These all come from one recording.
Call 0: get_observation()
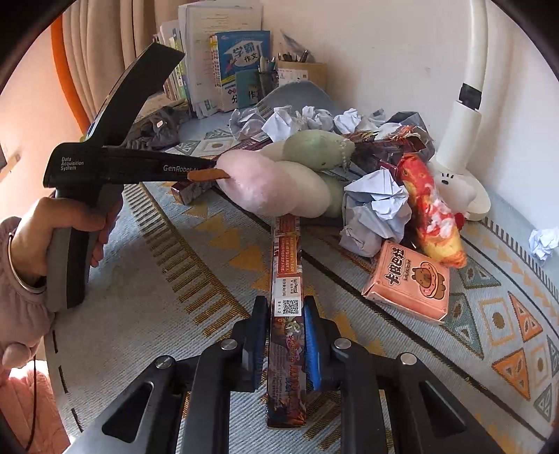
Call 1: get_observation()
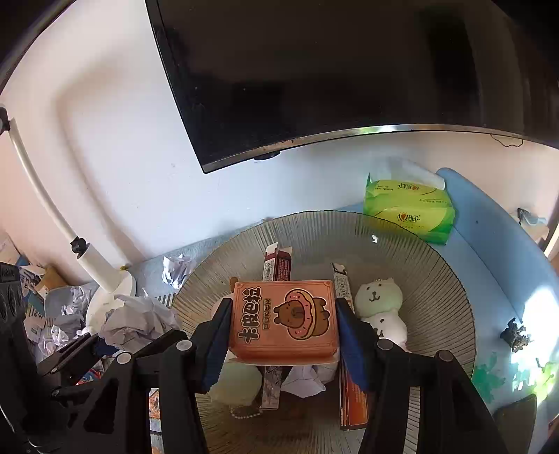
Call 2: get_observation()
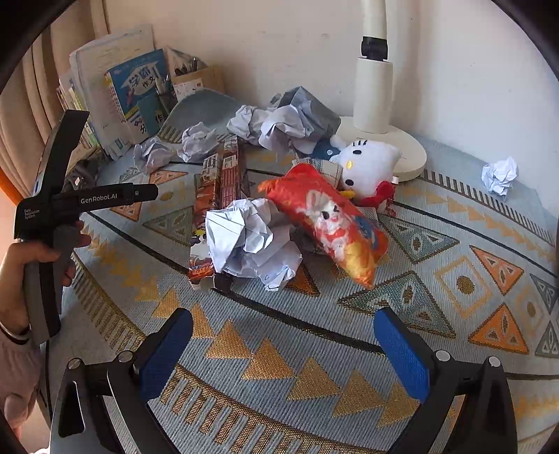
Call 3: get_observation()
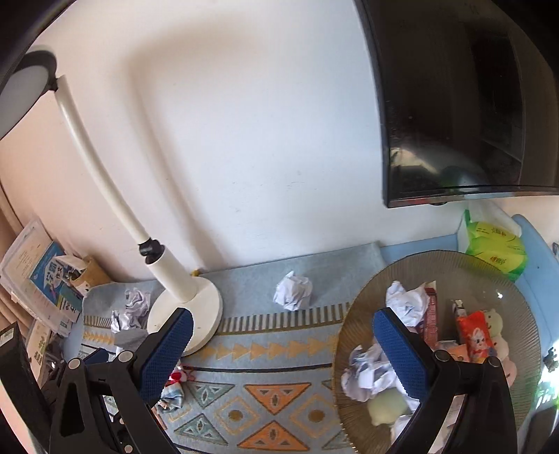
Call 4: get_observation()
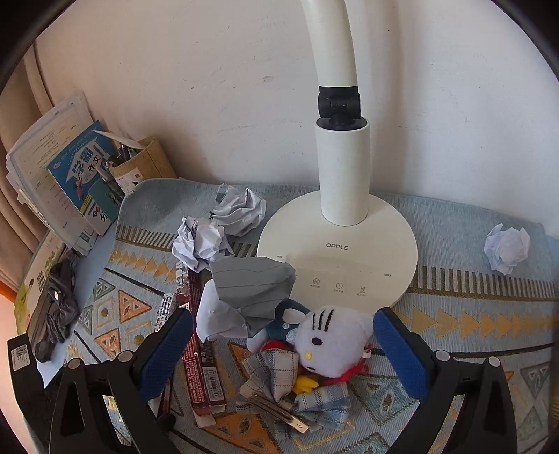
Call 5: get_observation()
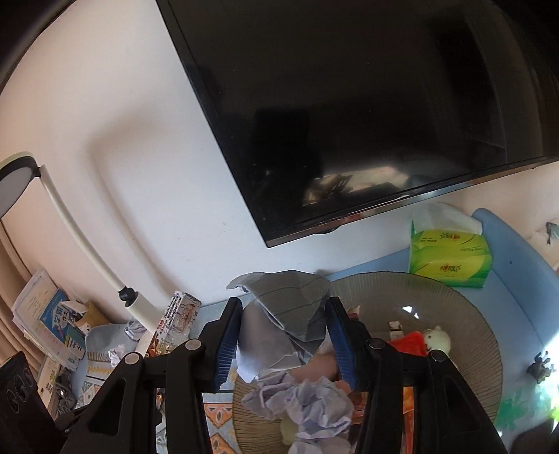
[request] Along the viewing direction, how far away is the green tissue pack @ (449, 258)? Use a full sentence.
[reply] The scene depth at the green tissue pack @ (449, 258) is 20.9 centimeters.
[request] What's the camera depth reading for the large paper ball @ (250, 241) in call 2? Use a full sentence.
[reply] Relative to the camera, the large paper ball @ (250, 241) in call 2 sits at a depth of 9.9 centimeters.
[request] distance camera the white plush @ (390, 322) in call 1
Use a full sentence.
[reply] Along the camera's viewing axis, the white plush @ (390, 322) in call 1 is 14.9 centimeters out.
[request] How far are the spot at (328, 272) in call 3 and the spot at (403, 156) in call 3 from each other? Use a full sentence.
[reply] The actual distance between the spot at (328, 272) in call 3 and the spot at (403, 156) in call 3 is close to 21.0 centimeters.
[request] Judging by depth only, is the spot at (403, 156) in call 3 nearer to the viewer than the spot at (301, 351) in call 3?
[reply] Yes
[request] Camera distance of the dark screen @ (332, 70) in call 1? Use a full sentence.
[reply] The dark screen @ (332, 70) in call 1 lies at roughly 12.4 centimeters from the camera.
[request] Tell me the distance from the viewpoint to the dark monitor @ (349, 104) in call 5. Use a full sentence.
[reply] The dark monitor @ (349, 104) in call 5 lies at roughly 13.0 centimeters from the camera.
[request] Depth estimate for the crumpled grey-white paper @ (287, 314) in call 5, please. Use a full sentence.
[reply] The distance between the lens and the crumpled grey-white paper @ (287, 314) in call 5 is 9.3 centimeters.
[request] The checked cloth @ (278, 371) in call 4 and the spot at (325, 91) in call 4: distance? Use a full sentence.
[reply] The checked cloth @ (278, 371) in call 4 and the spot at (325, 91) in call 4 sit about 18.8 centimeters from each other.
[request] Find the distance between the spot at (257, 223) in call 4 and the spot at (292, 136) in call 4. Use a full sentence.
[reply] Measured in 3D, the distance from the spot at (257, 223) in call 4 to the spot at (292, 136) in call 4 is 10.8 centimeters.
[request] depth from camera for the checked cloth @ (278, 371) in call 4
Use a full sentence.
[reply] The range from the camera to the checked cloth @ (278, 371) in call 4 is 11.9 centimeters.
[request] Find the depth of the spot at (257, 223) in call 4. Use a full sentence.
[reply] The z-distance from the camera to the spot at (257, 223) in call 4 is 22.1 centimeters.
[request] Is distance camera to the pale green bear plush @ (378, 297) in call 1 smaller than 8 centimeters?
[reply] No
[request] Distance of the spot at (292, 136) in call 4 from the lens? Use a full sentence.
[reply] From the look of it, the spot at (292, 136) in call 4 is 22.4 centimeters from the camera.
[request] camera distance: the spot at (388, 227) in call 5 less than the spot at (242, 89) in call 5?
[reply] No
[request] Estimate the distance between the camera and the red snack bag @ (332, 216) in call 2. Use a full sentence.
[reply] The red snack bag @ (332, 216) in call 2 sits 10.3 centimeters from the camera.
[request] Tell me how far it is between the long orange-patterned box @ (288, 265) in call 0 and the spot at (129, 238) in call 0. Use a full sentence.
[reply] The actual distance between the long orange-patterned box @ (288, 265) in call 0 and the spot at (129, 238) in call 0 is close to 14.8 centimeters.
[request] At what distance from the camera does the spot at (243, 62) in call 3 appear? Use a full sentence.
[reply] The photo places the spot at (243, 62) in call 3 at a depth of 16.2 centimeters.
